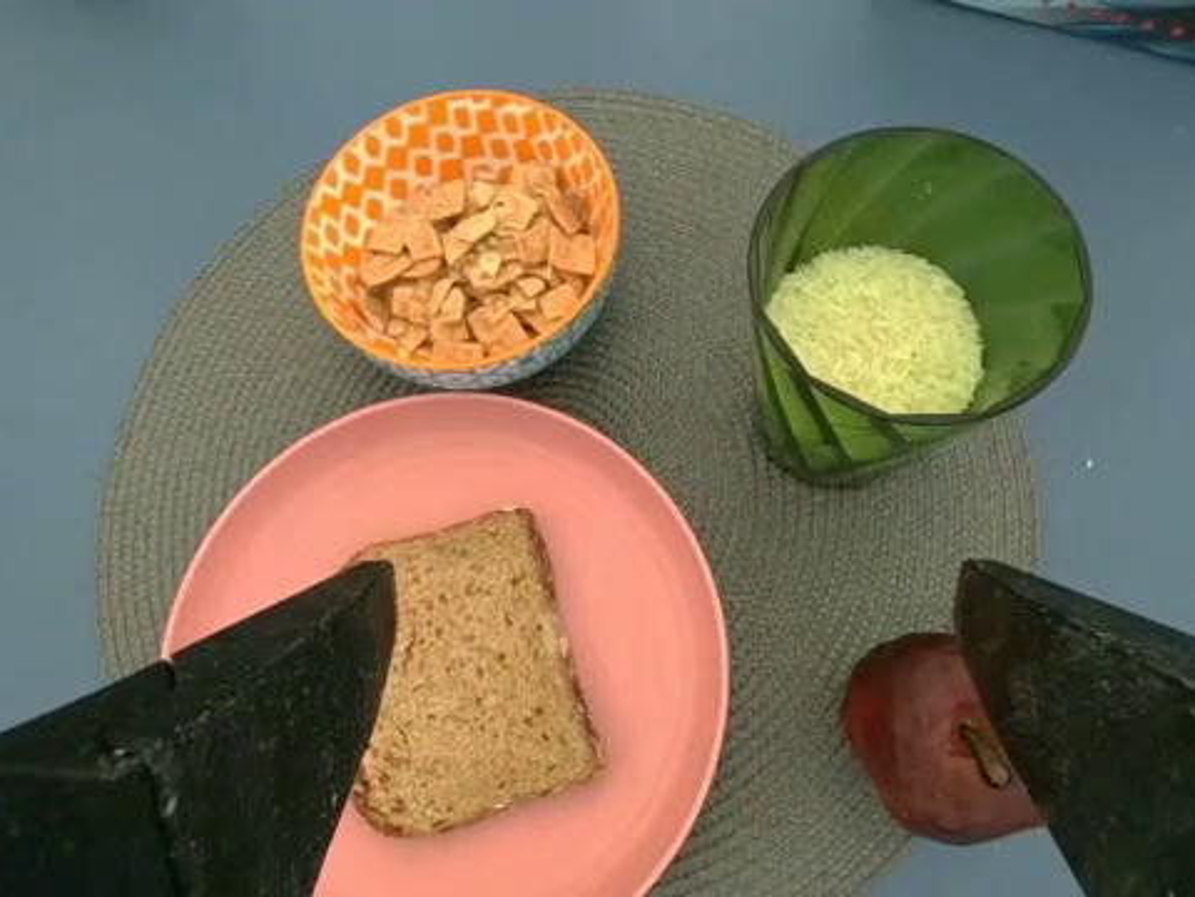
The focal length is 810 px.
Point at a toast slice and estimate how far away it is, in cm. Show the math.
Position in the image: (484, 743)
Edges: (412, 540), (488, 813)
Span in pixels = sqrt((488 - 412)**2 + (813 - 540)**2) = 283 px
Real span ~ 9.9 cm
Distance from the camera = focal length * real span / span in pixels = 810 * 9.9 / 283 = 28.3 cm
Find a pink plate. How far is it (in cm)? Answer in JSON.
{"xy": [429, 459], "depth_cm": 31.1}
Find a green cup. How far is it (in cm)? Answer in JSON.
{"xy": [917, 190], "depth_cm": 24.2}
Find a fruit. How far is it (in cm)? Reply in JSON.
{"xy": [927, 748], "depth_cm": 21.7}
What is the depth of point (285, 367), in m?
0.34
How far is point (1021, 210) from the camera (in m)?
0.22
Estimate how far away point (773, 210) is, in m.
0.23
